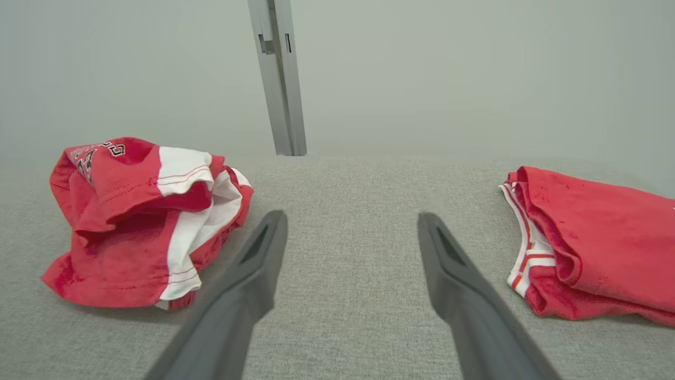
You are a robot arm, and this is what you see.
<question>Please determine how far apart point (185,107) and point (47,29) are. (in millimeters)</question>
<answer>334 mm</answer>
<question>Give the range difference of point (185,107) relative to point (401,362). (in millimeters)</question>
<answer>565 mm</answer>
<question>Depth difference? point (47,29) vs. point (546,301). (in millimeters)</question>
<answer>482 mm</answer>
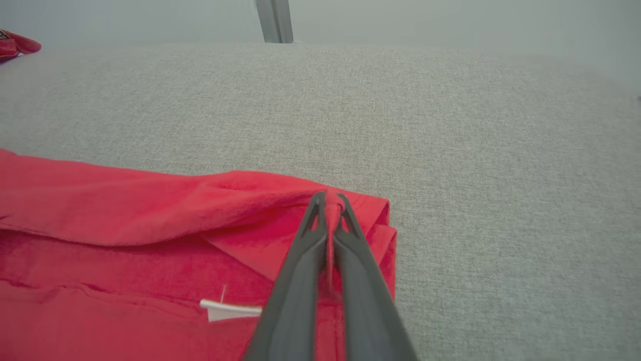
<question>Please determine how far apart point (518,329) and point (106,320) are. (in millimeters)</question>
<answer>227 mm</answer>
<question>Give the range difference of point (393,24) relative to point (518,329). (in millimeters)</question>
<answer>436 mm</answer>
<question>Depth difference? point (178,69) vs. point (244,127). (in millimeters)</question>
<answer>76 mm</answer>
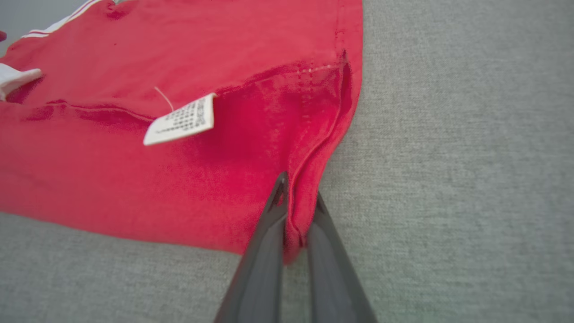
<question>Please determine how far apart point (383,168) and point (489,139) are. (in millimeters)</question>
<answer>51 mm</answer>
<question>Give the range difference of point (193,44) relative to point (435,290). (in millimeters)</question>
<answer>85 mm</answer>
